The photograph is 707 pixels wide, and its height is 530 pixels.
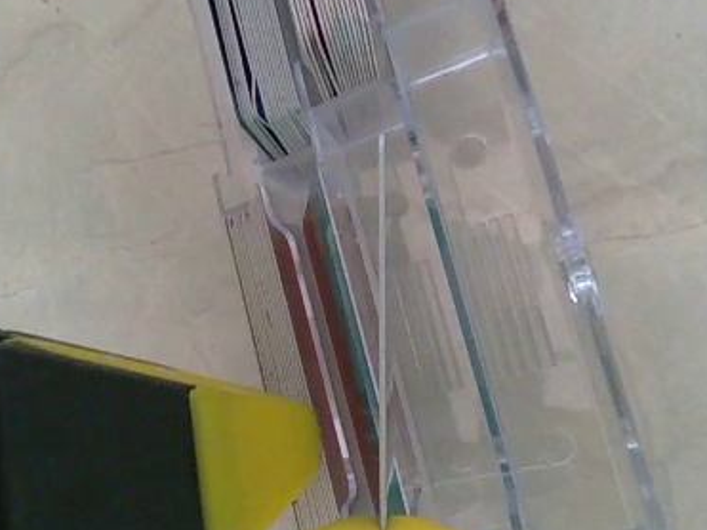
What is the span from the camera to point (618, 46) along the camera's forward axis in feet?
0.691

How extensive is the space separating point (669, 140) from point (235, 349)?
0.148m

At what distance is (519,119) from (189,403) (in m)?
0.132

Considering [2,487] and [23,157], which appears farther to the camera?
[23,157]

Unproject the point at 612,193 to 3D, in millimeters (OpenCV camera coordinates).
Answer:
(73, -20, 208)

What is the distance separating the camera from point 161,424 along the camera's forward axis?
130 millimetres

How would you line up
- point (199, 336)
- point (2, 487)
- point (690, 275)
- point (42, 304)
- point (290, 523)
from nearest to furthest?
point (2, 487)
point (690, 275)
point (290, 523)
point (199, 336)
point (42, 304)

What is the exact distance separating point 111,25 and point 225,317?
0.389 ft

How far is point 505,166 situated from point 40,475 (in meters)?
0.147

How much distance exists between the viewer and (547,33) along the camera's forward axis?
218 mm

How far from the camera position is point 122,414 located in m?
0.128

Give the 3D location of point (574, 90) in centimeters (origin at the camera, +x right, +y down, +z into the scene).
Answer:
(6.4, -5.0, 21.4)

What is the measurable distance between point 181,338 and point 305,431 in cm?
10.9

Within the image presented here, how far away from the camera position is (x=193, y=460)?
0.432 ft

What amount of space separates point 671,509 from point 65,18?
0.267 meters

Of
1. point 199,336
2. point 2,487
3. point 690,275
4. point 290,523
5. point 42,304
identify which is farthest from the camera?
point 42,304

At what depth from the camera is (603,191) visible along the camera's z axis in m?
0.209

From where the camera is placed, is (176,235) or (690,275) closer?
(690,275)

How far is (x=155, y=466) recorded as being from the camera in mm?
130

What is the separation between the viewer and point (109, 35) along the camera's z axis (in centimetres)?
27.8

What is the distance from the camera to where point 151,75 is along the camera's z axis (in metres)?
0.270

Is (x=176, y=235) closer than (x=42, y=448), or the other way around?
(x=42, y=448)

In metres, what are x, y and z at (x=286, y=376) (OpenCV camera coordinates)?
(-0.021, 0.035, 0.238)
